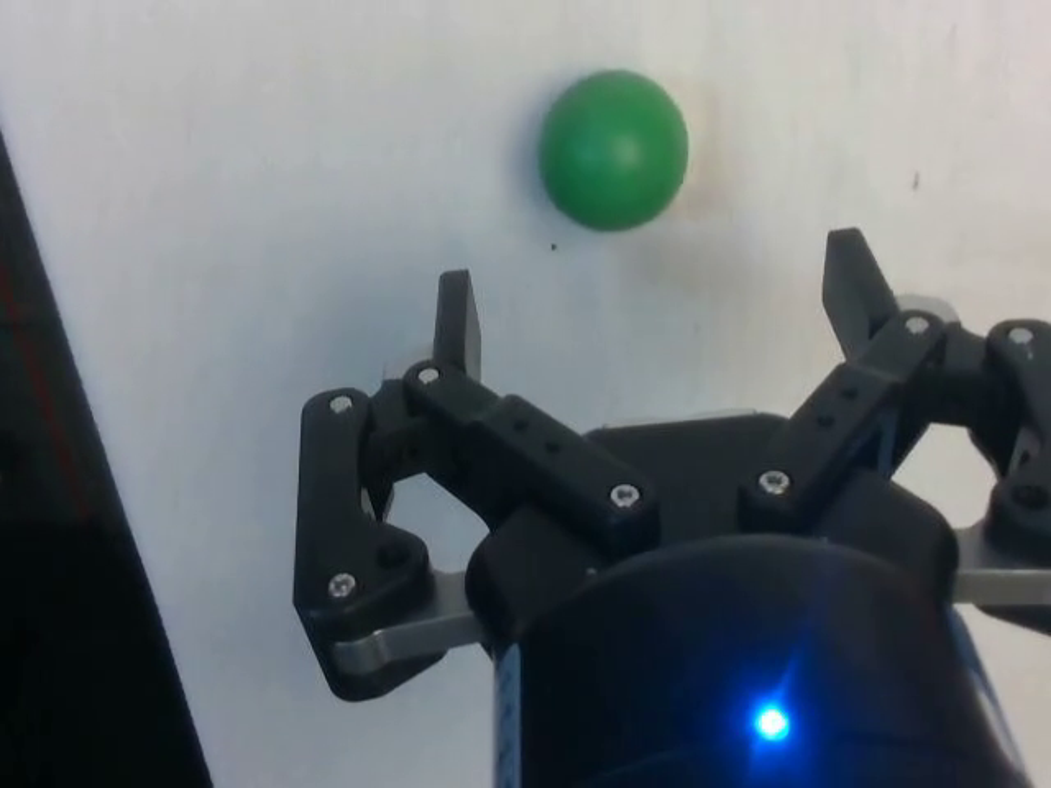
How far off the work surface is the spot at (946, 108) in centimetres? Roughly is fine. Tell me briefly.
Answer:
Its height is 0 cm.
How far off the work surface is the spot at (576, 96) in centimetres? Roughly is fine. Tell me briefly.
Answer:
Its height is 3 cm.
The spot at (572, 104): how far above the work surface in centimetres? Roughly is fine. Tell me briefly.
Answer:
It's 3 cm up.
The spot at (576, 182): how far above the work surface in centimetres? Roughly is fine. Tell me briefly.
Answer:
It's 4 cm up.
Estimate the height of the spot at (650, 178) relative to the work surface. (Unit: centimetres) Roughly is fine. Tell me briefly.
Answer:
It's 4 cm up.
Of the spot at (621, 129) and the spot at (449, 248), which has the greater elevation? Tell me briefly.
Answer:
The spot at (621, 129) is higher.
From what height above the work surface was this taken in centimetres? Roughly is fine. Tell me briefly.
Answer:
The camera is at 31 cm.
